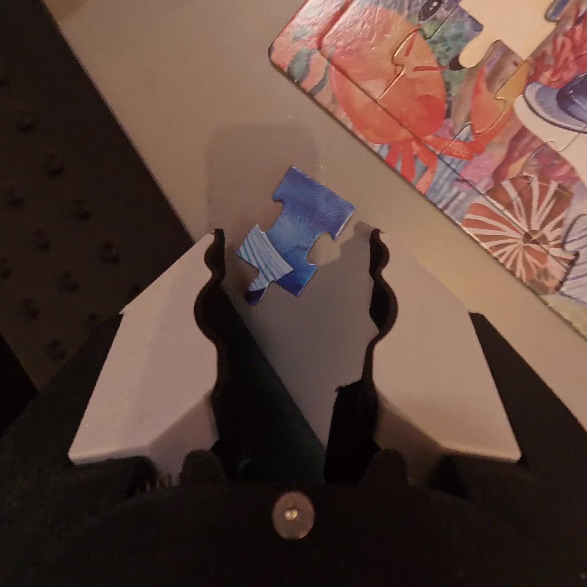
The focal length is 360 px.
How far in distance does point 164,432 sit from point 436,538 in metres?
0.045

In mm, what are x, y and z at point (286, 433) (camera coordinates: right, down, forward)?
(-3, 60, 161)

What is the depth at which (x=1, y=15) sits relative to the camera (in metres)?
0.142

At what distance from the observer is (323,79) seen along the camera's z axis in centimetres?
14.3

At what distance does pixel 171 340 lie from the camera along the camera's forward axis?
0.276ft

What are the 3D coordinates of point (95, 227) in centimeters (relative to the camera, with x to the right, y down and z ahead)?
(-8.2, -2.9, 14.9)

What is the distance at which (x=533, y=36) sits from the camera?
5.10 inches

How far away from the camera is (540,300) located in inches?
5.75

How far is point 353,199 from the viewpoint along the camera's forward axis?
15.1cm

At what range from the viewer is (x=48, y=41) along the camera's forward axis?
14.8cm

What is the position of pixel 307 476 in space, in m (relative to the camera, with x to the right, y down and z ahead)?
(0.006, 0.079, 0.163)

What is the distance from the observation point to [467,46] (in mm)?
134

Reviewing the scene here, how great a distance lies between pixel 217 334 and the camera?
0.154 m

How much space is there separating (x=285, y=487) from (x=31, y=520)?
0.122 ft

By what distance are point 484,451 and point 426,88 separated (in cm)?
13.5

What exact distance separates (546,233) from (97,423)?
0.536ft

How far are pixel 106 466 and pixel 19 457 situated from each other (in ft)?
0.050
